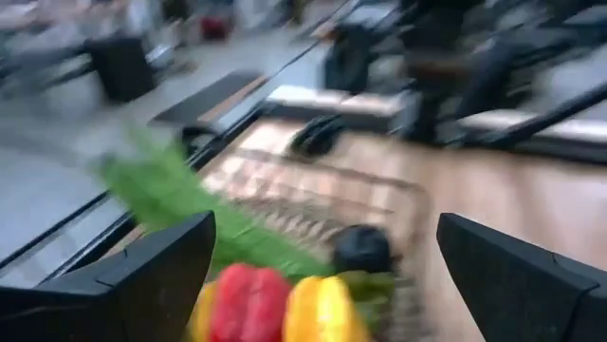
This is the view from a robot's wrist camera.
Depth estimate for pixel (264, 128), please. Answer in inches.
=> Approximately 26.4in.
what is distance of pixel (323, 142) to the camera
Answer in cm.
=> Pixel (323, 142) sits about 56.6cm away.
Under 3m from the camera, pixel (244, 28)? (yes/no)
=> No.
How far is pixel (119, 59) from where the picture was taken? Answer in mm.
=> Looks like 2873mm.
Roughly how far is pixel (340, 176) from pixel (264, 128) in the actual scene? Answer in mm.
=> Around 236mm, point to point.
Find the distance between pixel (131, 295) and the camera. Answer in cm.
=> 6.2cm, roughly.
